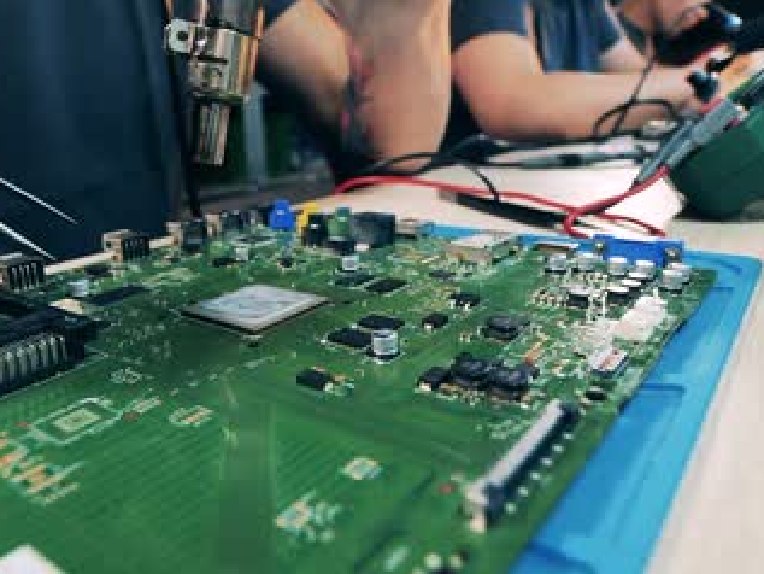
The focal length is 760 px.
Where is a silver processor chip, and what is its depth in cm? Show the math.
Location: (254, 307)
Endpoints: (184, 312), (326, 300)
Apparent span = √((326 − 184)² + (312 − 300)²) = 143 px
Physical span ≈ 3.2 cm
Depth = focal length × physical span ÷ apparent span = 760 × 3.2 ÷ 143 = 17.0 cm
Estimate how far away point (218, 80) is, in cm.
17.4
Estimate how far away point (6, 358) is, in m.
0.14
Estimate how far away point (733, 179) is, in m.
0.26
